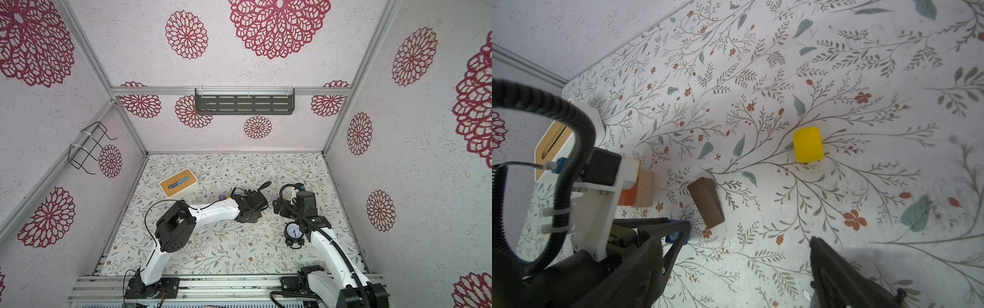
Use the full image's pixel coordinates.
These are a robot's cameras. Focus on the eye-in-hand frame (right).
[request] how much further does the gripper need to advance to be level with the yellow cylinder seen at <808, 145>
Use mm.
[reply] Roughly 103 mm
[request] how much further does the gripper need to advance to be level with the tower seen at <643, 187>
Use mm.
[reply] Roughly 175 mm
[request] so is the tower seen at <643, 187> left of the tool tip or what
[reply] Yes
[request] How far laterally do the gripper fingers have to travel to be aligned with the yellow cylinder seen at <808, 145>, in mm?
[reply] Right: 78 mm
